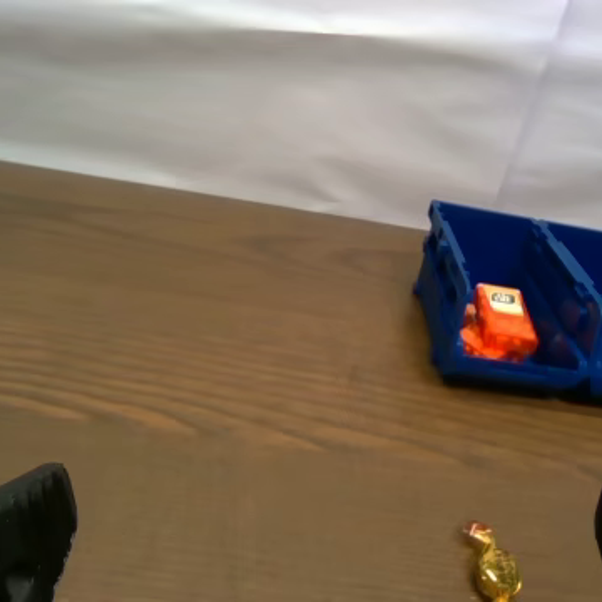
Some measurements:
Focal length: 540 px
Question: Distance from the end of the fingers to the tray at column 520, row 372, please. Reply in plain English.
Answer: About 31.2 cm.

